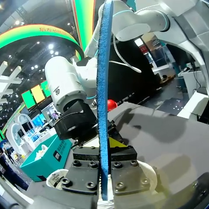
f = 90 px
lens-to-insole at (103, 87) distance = 7 centimetres
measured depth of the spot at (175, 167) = 14 centimetres
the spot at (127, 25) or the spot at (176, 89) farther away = The spot at (176, 89)
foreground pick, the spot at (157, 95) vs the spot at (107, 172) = The spot at (107, 172)
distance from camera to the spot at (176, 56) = 76 centimetres
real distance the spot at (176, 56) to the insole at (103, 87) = 126 centimetres
